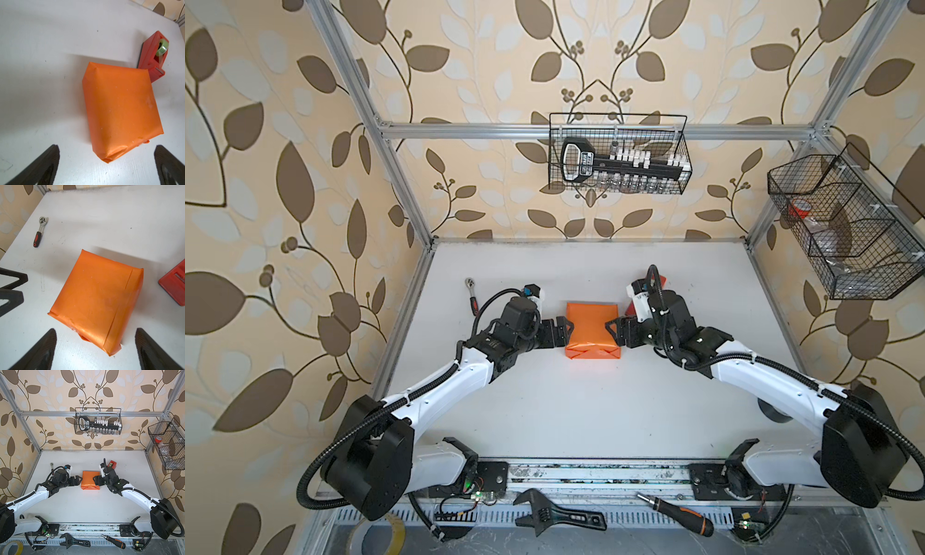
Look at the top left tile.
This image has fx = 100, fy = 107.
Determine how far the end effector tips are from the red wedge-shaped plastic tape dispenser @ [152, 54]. 295 mm
